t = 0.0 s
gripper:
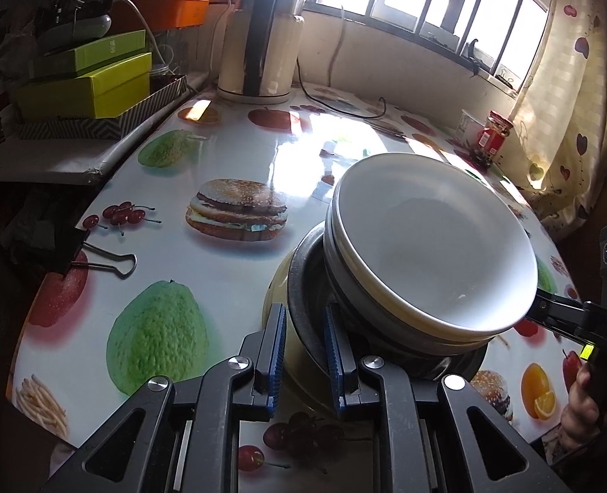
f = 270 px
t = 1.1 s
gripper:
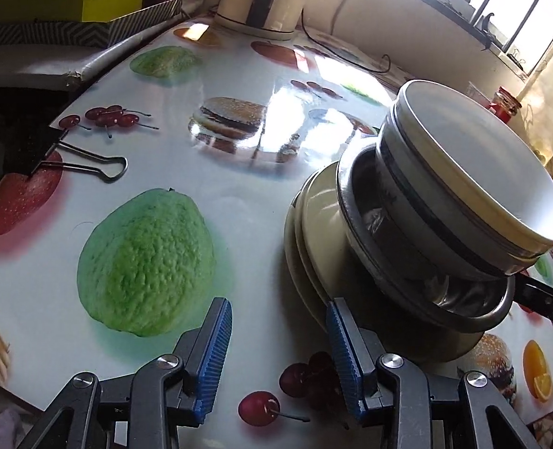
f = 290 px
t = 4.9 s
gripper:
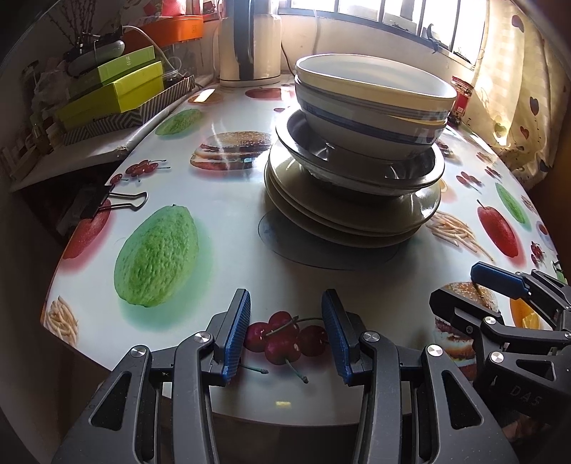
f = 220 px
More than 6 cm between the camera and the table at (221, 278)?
Yes
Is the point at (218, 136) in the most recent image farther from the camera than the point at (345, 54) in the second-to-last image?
No
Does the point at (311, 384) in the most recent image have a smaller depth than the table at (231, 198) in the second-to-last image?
Yes
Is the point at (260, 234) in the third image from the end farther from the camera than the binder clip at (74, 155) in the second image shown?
Yes
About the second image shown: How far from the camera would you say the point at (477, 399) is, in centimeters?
Approximately 5.3 cm
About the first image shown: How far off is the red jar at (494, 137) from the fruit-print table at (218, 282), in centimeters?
Approximately 61.6 cm
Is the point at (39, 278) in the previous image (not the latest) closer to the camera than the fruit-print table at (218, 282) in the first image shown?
Yes
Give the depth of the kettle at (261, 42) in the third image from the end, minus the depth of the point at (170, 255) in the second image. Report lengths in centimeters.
14.3 cm
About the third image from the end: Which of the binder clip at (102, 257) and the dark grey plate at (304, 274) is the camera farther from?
The binder clip
